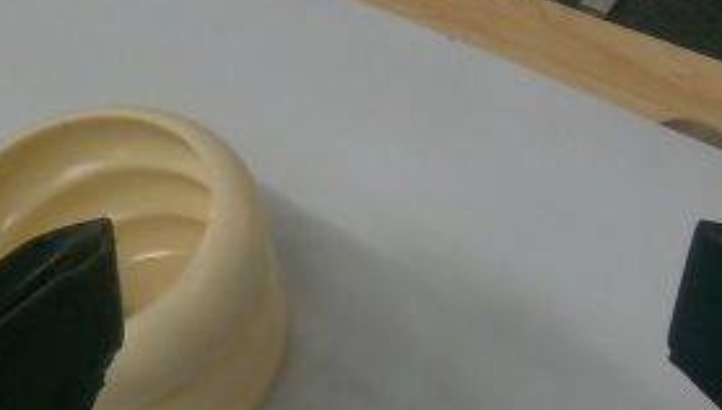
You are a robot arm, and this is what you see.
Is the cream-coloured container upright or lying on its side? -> The cream-coloured container is standing upright.
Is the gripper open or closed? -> Open
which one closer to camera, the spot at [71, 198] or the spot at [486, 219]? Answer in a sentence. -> The spot at [71, 198] is the nearer one.
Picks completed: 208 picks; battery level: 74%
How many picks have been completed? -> 208 picks have been completed.
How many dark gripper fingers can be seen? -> Two
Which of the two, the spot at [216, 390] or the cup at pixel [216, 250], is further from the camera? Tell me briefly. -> The spot at [216, 390], by depth.
